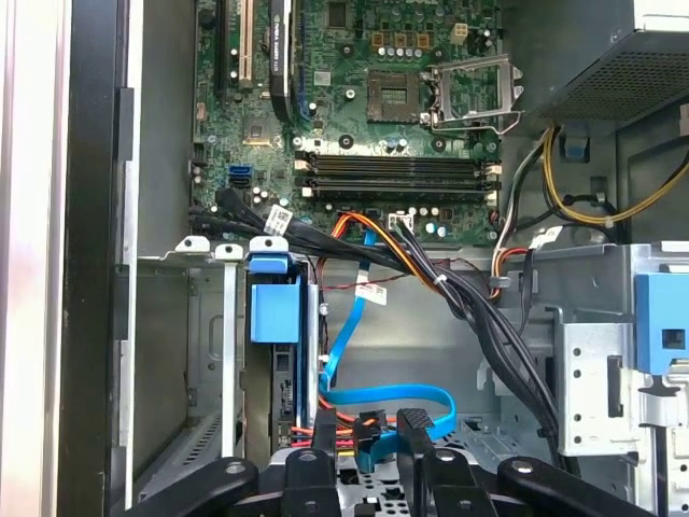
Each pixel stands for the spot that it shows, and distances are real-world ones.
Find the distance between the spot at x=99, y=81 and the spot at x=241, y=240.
Around 6.6 in.
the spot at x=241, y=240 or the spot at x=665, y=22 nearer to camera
The spot at x=665, y=22.
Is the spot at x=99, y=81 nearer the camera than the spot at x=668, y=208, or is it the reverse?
The spot at x=99, y=81.
